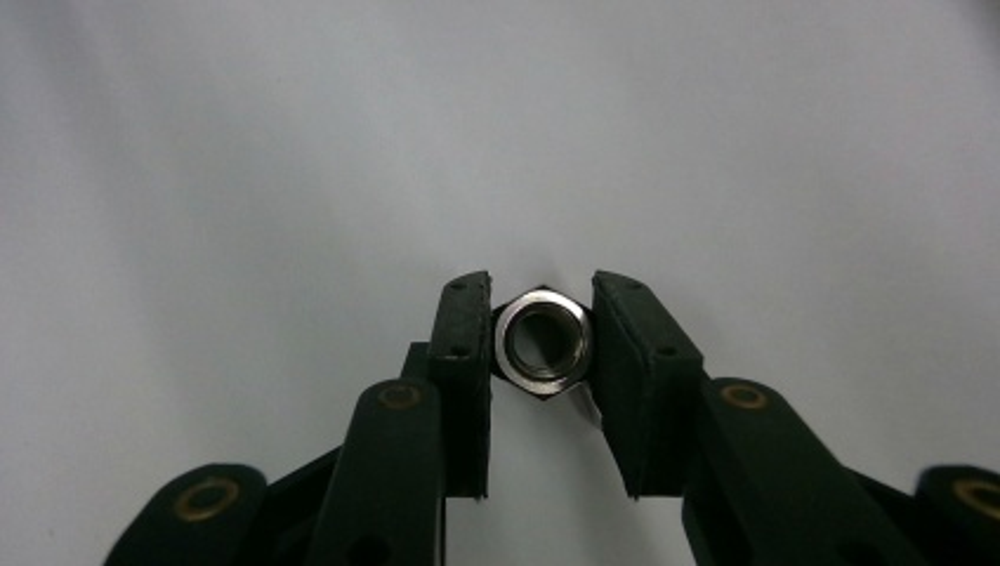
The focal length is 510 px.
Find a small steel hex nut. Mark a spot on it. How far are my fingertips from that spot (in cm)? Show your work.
Where the fingertips would meet: pixel (539, 312), depth ~ 11.2 cm
Small steel hex nut: pixel (543, 333), depth ~ 10.5 cm
Ahead = object depth - fingertip depth = 10.5 - 11.2 = -0.7 cm
Right of the fingertips ~ 0.0 cm
Down from the fingertips ~ 0.4 cm
Straight-line distance = sqrt(ahead**2 + right**2 + down**2) = sqrt((-0.7)**2 + 0.0**2 + 0.4**2) = 0.8 cm
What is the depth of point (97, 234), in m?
0.125
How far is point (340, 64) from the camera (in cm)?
13.2
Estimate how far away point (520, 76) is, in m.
0.133
